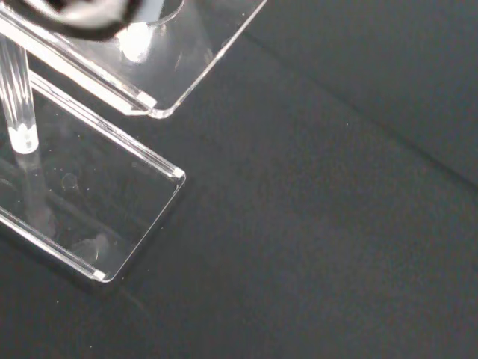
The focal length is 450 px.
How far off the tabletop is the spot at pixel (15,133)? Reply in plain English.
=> Its height is 2.5 centimeters.
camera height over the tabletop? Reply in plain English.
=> The camera is at 30.4 centimeters.
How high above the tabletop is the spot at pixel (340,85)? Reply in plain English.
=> It's 0.0 centimeters up.
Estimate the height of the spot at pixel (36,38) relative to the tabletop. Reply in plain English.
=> Its height is 17.9 centimeters.
